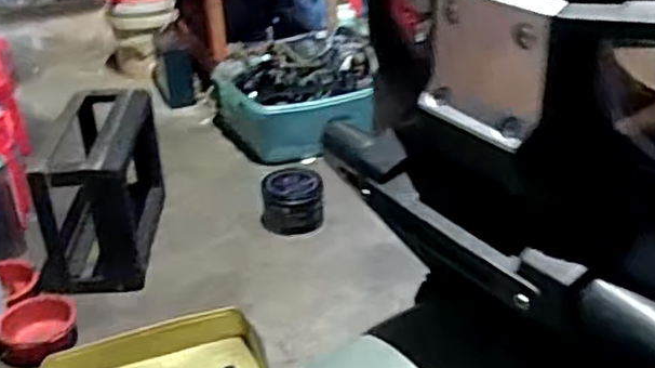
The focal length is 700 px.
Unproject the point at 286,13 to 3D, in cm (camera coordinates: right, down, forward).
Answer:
(-13.0, -54.6, 223.7)

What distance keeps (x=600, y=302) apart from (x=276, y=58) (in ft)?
4.707

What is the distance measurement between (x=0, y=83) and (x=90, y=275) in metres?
0.783

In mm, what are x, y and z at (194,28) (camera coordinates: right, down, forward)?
(-429, -499, 2251)

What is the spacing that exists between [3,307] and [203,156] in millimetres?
721

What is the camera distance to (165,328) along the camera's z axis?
3.718 feet

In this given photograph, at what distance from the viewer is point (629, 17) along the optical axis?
32.3cm

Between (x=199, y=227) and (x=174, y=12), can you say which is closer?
(x=199, y=227)

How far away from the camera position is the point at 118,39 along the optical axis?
229.9 cm

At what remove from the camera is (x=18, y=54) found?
2488 mm

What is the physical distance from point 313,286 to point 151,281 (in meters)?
0.320

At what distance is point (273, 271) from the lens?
1.367 metres

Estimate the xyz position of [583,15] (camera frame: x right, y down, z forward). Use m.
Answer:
(0.125, -0.082, 0.338)

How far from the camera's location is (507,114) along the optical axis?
1.277 feet

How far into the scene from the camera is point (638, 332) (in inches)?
13.84

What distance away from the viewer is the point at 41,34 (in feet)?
7.866

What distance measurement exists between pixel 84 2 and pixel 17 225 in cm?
113.2

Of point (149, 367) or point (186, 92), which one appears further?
point (186, 92)

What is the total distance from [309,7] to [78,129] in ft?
3.078

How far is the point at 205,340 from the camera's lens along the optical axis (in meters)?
1.156

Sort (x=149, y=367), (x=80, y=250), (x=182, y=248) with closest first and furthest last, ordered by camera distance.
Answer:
1. (x=149, y=367)
2. (x=80, y=250)
3. (x=182, y=248)

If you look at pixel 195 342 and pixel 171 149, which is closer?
pixel 195 342

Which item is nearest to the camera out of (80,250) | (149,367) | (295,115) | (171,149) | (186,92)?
(149,367)
